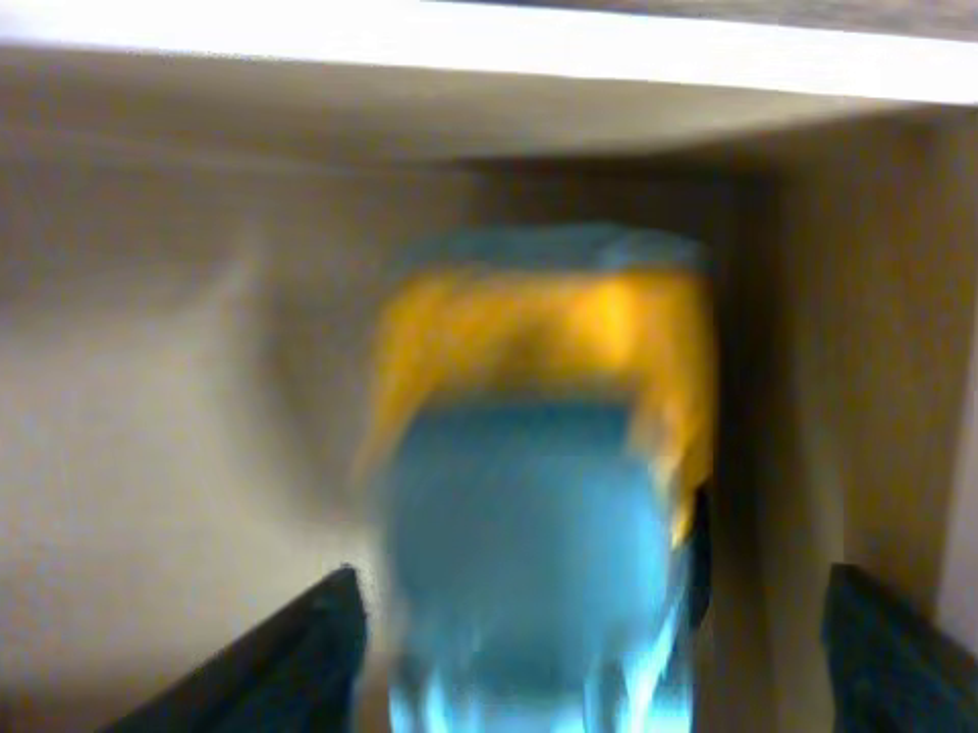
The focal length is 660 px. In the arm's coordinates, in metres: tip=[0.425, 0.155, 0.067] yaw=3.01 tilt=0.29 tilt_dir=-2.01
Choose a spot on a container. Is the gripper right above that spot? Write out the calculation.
Container: at (109, 440)
Going straight down, the gripper lands at: (575, 606)
Error right in the image ≈ -0.107 m
Error up in the image ≈ 0.006 m
Image right, in the arm's axes = (cos(yaw), sin(yaw)) = (cos(3.01), sin(3.01)) = (-0.991, 0.131)
Image up, in the arm's axes = (-sin(yaw), cos(yaw)) = (-0.131, -0.991)
Move = error right × image right + error up × image up = -0.107 × (-0.991, 0.131) + 0.006 × (-0.131, -0.991) = (0.105, -0.020) m
Goal = tip + move = (0.425, 0.155) + (0.105, -0.020) = (0.530, 0.135) m
Distance to move = √(0.105² + (-0.020)²) = 0.107 m
Lined up (within 0.02 m)? 0.107 ≥ 0.02, so no
